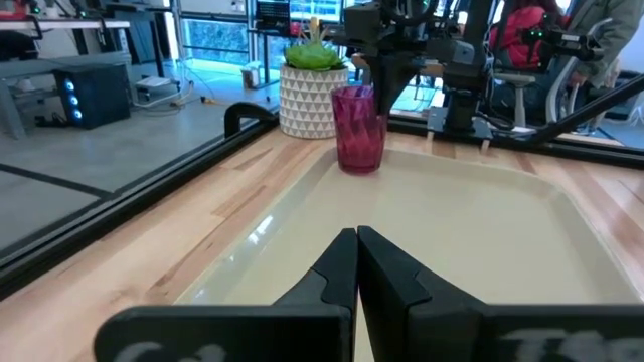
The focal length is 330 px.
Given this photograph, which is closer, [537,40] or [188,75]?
[537,40]

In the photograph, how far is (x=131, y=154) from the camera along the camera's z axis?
251.2cm

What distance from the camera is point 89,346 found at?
228mm

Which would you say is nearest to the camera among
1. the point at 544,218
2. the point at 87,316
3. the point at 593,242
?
the point at 87,316

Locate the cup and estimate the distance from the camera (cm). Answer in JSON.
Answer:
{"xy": [359, 128], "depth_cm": 45.1}

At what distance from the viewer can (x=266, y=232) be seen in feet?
1.118

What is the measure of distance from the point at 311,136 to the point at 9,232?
6.180ft

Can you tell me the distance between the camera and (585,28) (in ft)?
5.375

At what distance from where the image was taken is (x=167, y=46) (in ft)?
13.727

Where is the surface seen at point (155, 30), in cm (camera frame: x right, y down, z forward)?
(-199.6, -181.7, 380.2)

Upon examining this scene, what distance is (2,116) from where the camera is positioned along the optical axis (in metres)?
2.702

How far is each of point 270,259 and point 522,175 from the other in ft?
1.310

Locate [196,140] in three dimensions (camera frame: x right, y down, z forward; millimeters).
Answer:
(-1122, -391, 2845)

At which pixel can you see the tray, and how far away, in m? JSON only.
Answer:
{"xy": [473, 231], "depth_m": 0.383}

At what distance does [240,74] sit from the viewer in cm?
447.9

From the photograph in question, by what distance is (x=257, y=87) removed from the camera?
4143mm

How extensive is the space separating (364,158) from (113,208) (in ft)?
1.050

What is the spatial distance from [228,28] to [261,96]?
1232 mm

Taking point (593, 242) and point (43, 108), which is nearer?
point (593, 242)
